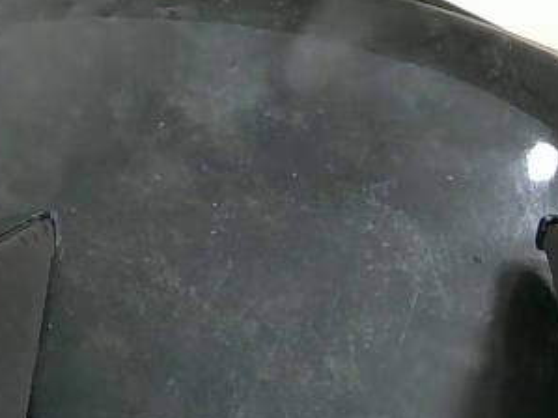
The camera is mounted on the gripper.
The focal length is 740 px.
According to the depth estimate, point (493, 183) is 11.8 cm from the camera.
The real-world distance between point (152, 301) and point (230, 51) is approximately 5.1 cm.
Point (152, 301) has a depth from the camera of 10.4 cm.
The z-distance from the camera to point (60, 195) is 11.4 cm.
